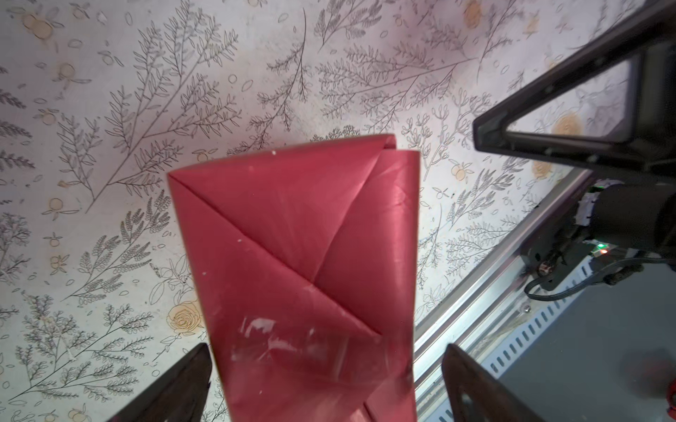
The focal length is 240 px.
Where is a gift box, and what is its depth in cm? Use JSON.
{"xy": [299, 220], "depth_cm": 7.8}
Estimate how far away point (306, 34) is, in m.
0.191
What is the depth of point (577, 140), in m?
0.112
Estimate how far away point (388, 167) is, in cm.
7.7
